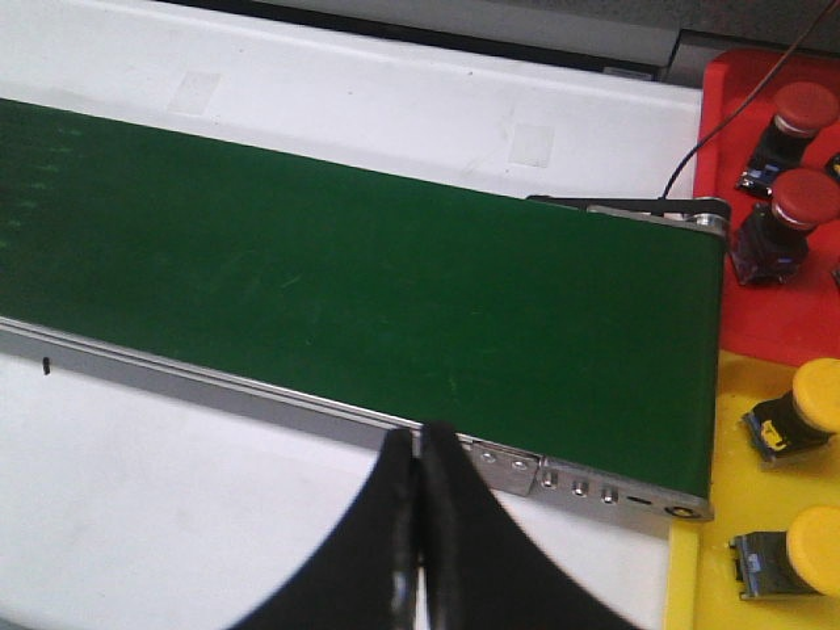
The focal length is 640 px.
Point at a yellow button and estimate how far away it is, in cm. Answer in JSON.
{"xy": [815, 530], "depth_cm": 27.8}
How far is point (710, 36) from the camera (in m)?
0.478
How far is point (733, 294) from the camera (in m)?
0.420
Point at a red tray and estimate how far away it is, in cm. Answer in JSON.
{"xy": [785, 322], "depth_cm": 40.9}
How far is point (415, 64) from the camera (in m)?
0.542
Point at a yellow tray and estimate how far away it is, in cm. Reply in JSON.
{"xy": [754, 499], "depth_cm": 35.9}
